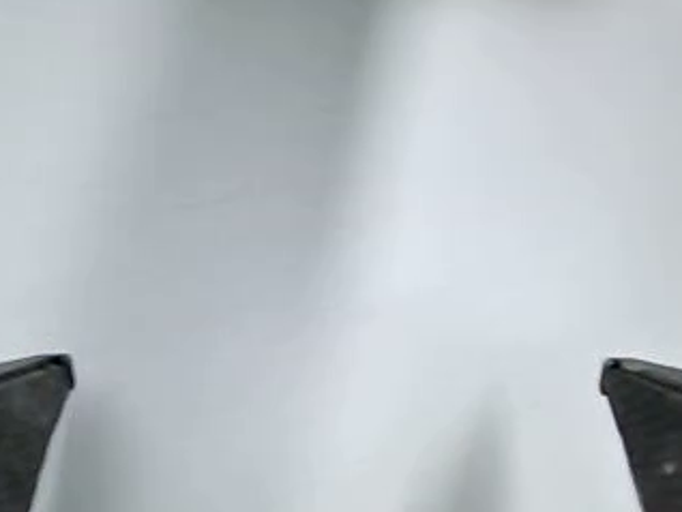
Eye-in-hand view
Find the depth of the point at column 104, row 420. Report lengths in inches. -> about 3.9 inches
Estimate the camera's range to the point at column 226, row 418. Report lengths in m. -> about 0.106 meters
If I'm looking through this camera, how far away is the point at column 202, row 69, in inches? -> about 4.9 inches
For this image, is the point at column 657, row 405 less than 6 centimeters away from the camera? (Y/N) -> N
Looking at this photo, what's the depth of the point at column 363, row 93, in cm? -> about 13.2 centimeters
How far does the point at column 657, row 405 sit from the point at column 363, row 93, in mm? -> about 79 millimeters
